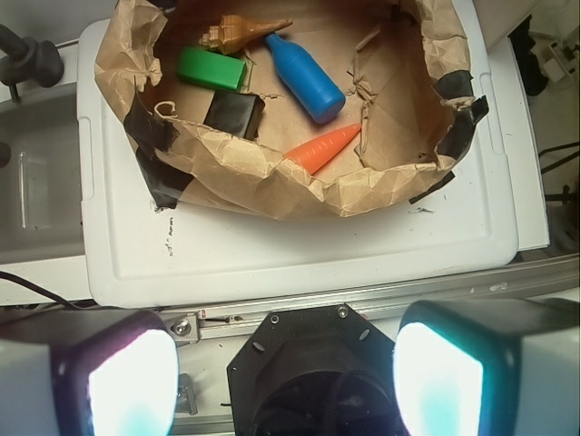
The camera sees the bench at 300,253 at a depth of 28.1 cm.
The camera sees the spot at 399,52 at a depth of 29.0 cm.
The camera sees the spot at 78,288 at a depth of 29.3 cm.
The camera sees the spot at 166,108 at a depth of 17.1 cm.
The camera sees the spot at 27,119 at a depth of 30.5 cm.
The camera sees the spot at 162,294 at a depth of 28.1 cm.
